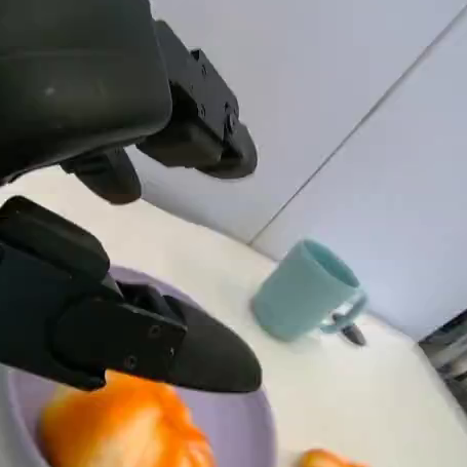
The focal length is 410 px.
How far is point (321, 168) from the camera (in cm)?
53.4
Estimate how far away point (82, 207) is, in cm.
45.8
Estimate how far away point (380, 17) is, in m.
0.426
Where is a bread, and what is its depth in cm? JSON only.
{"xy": [122, 432], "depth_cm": 20.3}
